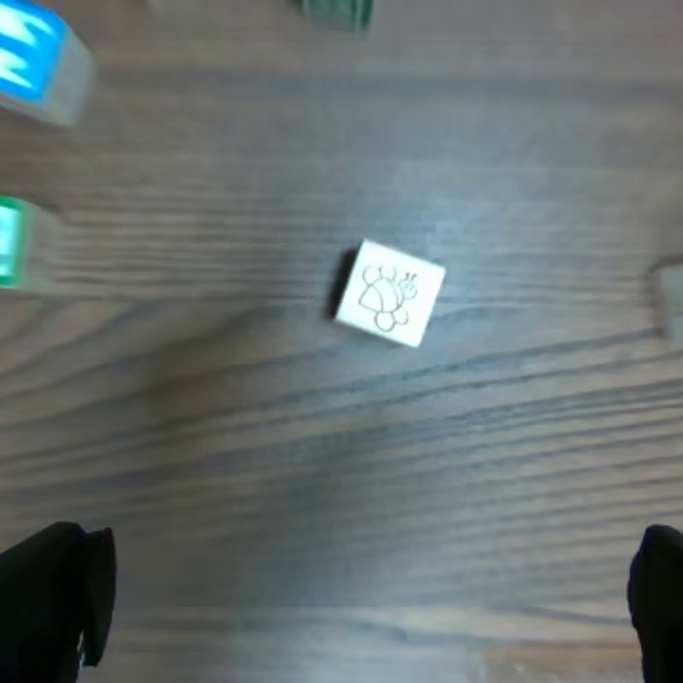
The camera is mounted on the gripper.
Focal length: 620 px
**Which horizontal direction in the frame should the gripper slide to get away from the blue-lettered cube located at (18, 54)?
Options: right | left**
right

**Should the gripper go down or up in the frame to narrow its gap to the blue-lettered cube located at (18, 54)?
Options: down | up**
up

